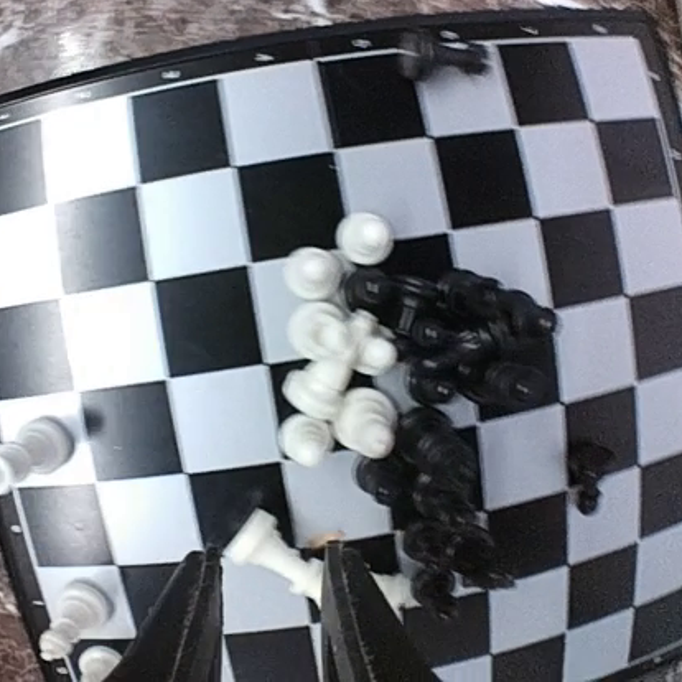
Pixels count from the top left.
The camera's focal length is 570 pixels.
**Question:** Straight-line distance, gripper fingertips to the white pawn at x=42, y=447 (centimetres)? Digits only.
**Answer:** 10.1

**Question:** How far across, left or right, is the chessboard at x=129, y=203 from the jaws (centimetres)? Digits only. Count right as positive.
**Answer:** -4.6

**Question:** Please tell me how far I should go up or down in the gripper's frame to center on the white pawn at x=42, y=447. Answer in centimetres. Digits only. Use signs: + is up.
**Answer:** -2.9

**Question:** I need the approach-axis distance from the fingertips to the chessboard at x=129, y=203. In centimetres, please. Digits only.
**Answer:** 10.9

